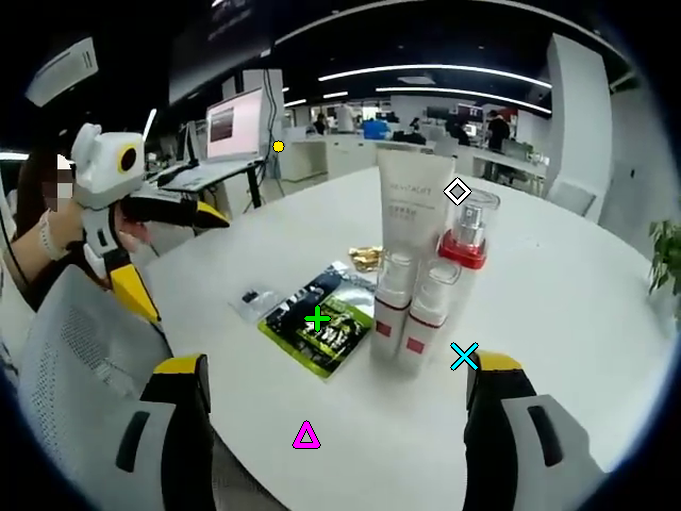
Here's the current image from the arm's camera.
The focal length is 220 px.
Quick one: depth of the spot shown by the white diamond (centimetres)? 13.8 cm
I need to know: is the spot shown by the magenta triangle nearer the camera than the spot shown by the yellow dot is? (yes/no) yes
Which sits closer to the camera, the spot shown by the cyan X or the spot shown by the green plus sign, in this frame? the spot shown by the cyan X
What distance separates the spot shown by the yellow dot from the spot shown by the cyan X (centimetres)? 384.9 cm
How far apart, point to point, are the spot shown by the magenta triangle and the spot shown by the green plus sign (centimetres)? 13.9 cm
